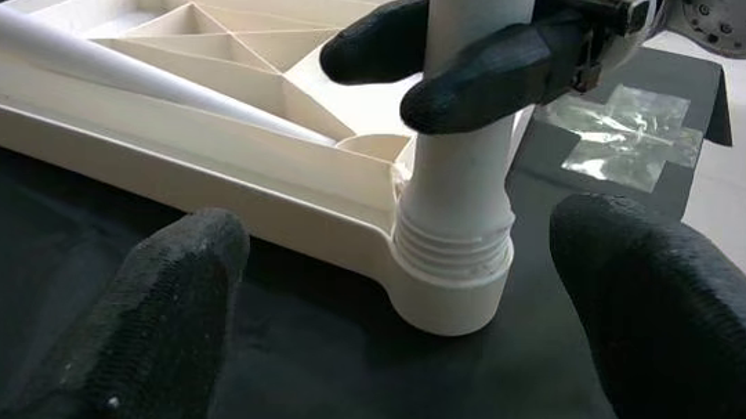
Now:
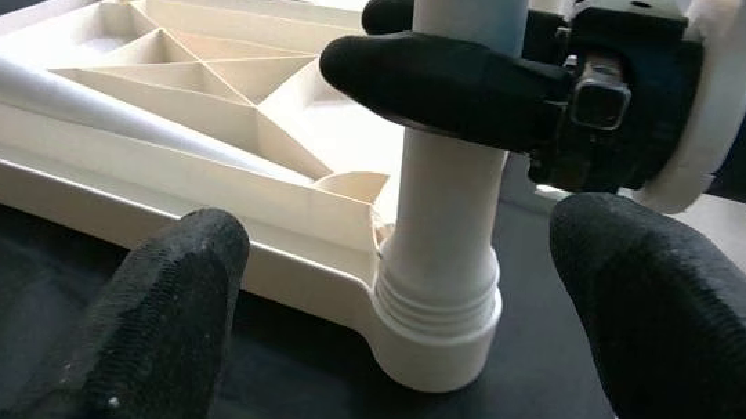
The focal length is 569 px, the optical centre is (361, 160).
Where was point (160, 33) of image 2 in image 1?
[191, 7]
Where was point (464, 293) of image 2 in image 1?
[480, 236]
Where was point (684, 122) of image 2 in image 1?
moved
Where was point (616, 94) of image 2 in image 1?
moved
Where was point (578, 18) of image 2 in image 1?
moved
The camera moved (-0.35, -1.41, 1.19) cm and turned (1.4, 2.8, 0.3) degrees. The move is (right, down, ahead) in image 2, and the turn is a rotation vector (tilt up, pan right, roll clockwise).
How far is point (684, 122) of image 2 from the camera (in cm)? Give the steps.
Same point in image 1: it moved, so can't triangulate
Estimated depth ≈ 15.3 cm
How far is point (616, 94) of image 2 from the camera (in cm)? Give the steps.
Same point in image 1: it moved, so can't triangulate
Estimated depth ≈ 14.2 cm
